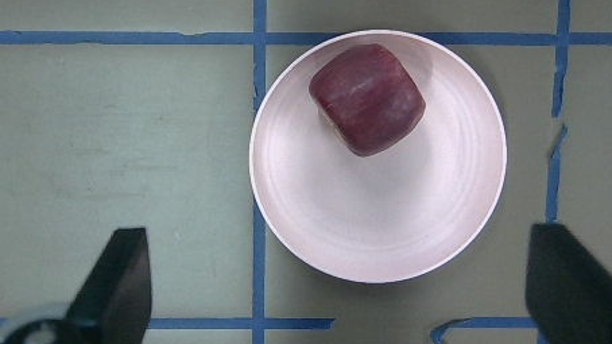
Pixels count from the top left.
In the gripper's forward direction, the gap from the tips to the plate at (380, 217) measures 13.1 inches.
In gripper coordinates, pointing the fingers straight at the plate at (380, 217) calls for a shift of 2.1 inches to the right and 5.3 inches down.
